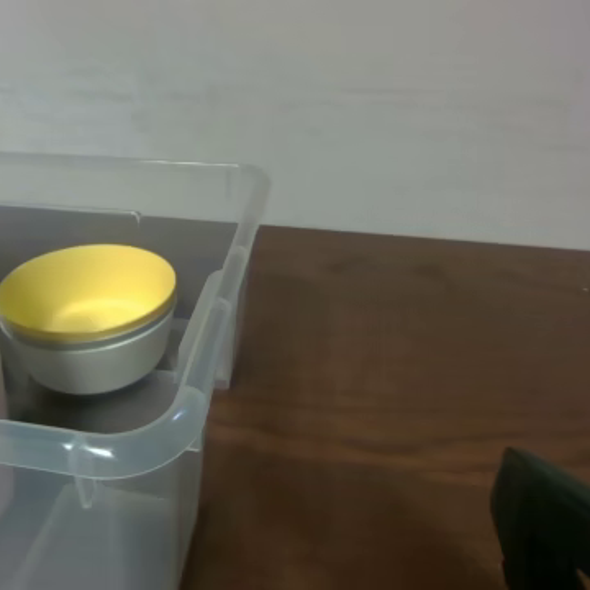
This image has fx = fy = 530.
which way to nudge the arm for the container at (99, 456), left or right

left

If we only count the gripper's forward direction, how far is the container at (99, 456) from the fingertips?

5.0 cm

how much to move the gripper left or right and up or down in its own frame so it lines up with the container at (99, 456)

3.9 cm to the left, 3.7 cm down

